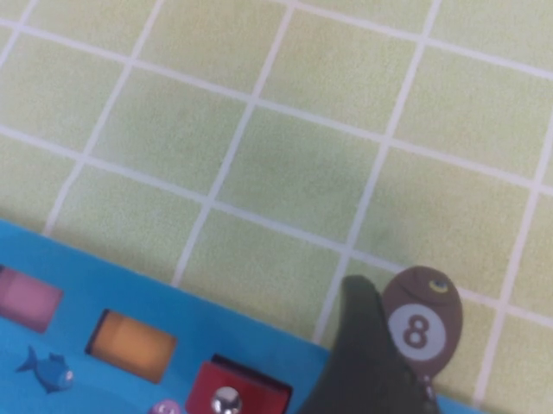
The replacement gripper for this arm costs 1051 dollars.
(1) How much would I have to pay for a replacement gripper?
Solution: A replacement gripper costs 1051 dollars.
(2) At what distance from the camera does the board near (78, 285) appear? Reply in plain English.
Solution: Maybe 172 mm.
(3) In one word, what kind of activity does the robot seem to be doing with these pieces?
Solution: Puzzle
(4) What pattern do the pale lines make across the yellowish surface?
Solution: a grid of squares
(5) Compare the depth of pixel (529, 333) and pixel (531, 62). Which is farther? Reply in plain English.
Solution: Pixel (531, 62) is the farther one.
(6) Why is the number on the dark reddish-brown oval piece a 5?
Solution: It's actually an 8.
